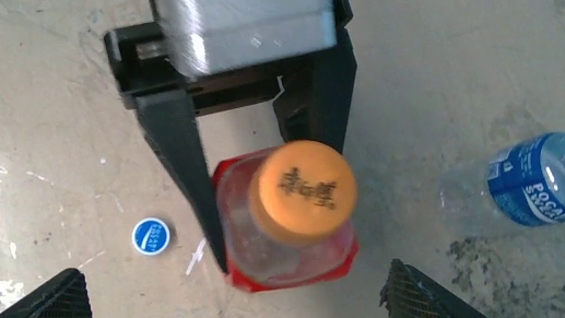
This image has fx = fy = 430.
Turn the picture a quarter turn clockwise: would the orange cap @ (304, 184) be above or below the blue-labelled bottle @ (518, 191)?
a. above b. below
a. above
If something is placed just right of the orange cap @ (304, 184) in the picture, is it on the side of the orange cap @ (304, 184) that faces the blue-labelled bottle @ (518, 191)?
a. yes b. no
a. yes
